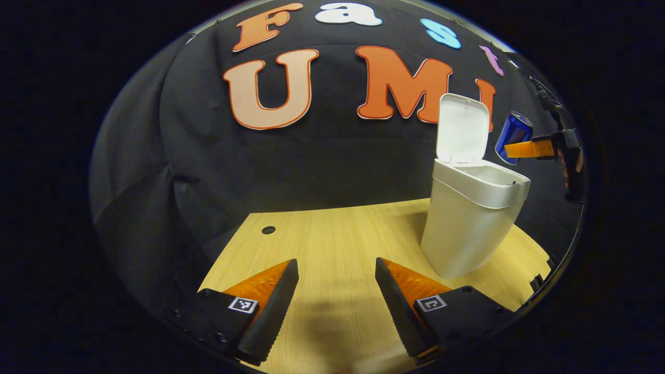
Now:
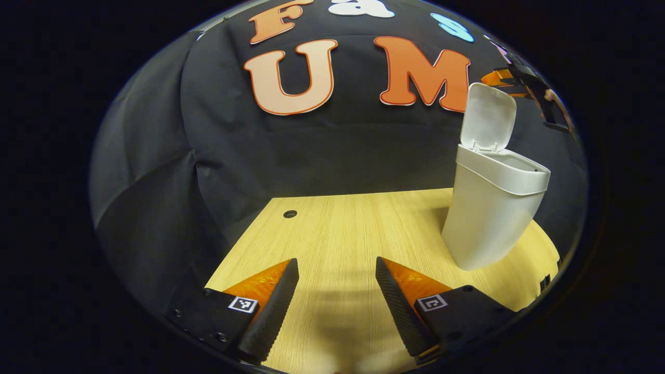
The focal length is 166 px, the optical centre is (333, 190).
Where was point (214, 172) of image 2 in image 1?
[191, 187]
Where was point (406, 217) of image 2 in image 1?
[384, 231]
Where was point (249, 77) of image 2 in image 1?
[228, 88]
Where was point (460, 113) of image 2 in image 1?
[436, 125]
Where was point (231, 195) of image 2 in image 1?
[209, 210]
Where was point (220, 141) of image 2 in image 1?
[197, 155]
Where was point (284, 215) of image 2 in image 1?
[263, 231]
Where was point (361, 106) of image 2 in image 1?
[338, 120]
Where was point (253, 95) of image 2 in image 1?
[231, 108]
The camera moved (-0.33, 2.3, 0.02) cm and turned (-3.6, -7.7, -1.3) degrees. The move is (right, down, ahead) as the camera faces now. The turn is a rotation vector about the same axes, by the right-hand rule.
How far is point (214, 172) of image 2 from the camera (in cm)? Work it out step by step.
Match in image 1: (191, 187)
Lens distortion: too large to triangulate
Depth ≈ 47.7 cm
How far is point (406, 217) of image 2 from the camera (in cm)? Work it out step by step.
Match in image 1: (384, 231)
Lens distortion: too large to triangulate
Depth ≈ 50.8 cm
